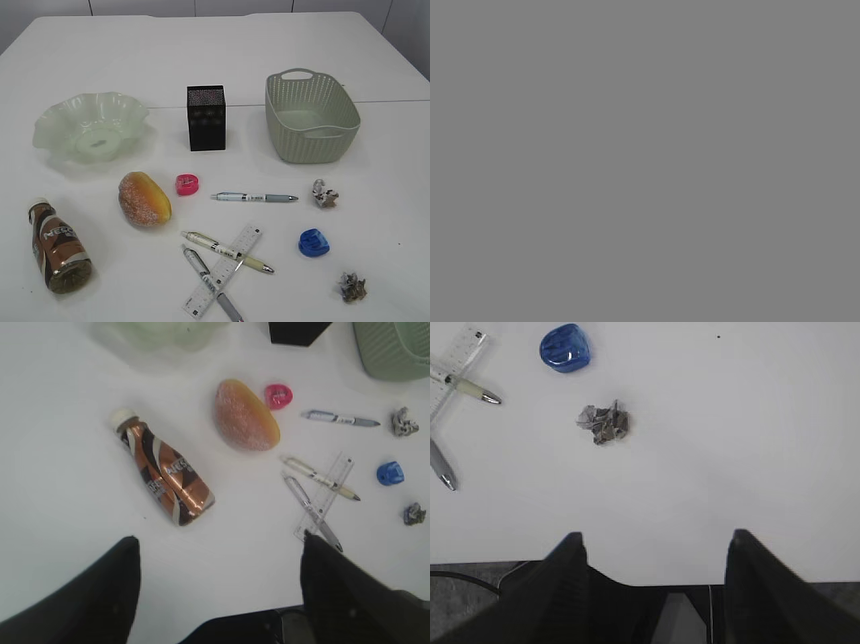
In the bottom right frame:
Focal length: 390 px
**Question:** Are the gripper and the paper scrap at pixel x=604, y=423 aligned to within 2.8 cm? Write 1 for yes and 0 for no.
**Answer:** 0

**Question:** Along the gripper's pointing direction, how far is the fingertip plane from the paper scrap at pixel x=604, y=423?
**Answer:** 21.2 cm.

